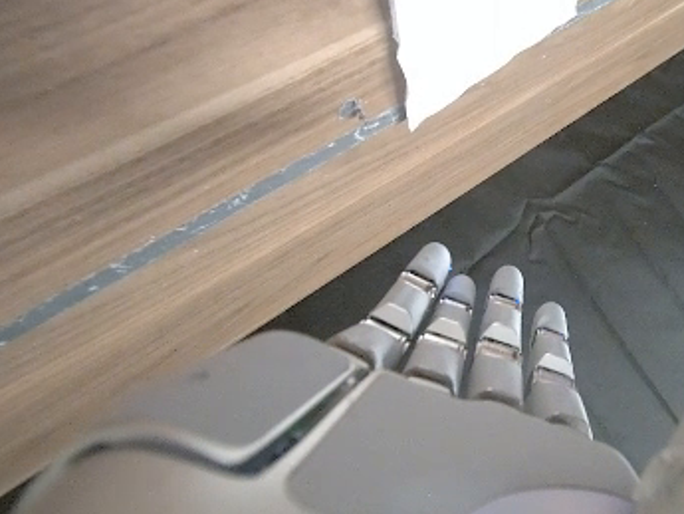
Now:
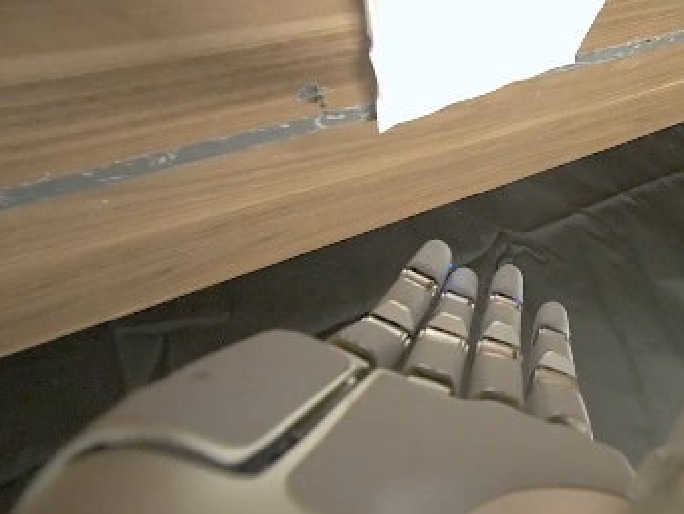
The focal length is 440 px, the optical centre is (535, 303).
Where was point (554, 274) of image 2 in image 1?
[585, 231]
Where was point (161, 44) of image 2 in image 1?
[231, 95]
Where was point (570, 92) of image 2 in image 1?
[573, 46]
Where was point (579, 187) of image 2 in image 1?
[594, 140]
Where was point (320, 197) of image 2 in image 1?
[363, 207]
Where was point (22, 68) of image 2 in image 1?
[133, 145]
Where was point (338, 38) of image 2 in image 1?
[369, 49]
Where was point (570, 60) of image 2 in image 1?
[571, 14]
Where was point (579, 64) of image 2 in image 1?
[580, 15]
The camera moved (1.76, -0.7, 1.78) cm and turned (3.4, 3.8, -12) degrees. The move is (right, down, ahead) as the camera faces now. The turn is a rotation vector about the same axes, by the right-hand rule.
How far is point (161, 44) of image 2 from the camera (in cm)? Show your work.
Match in image 1: (231, 95)
Lens distortion: small, but non-square pixels can throw off triangulation
Depth ≈ 16.0 cm
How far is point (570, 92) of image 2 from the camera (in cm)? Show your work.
Match in image 1: (573, 46)
Lens distortion: small, but non-square pixels can throw off triangulation
Depth ≈ 37.2 cm
